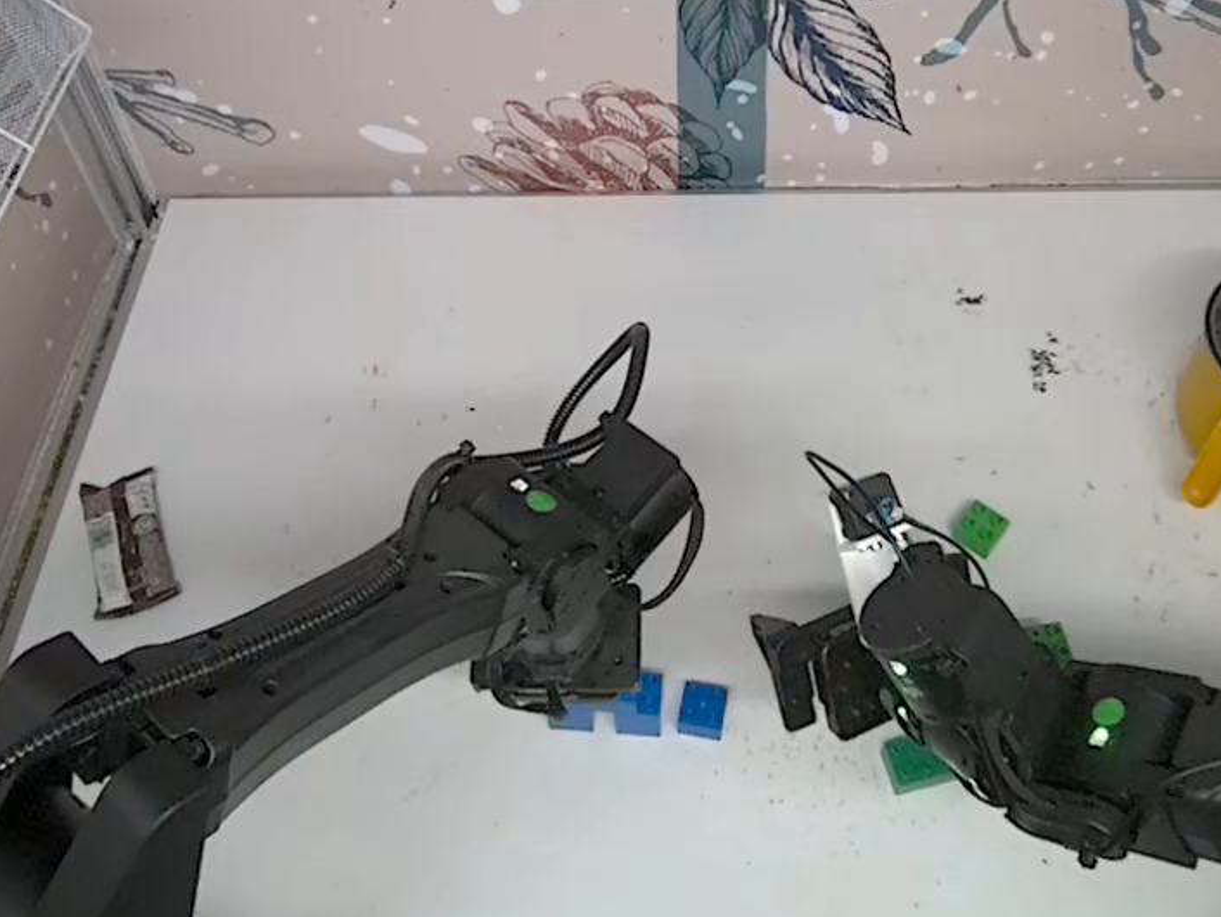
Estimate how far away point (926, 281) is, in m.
1.164
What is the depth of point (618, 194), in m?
1.272
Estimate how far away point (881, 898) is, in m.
0.829
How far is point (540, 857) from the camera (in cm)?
86.2
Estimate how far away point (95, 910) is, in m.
0.423
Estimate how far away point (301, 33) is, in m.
1.130
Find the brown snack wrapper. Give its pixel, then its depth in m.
(127, 540), 0.982 m
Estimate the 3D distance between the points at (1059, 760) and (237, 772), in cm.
37.4
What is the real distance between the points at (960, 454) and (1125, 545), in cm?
14.4
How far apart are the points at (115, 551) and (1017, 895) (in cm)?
70.5
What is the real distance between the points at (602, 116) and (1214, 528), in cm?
64.9
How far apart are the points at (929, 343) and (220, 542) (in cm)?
61.7
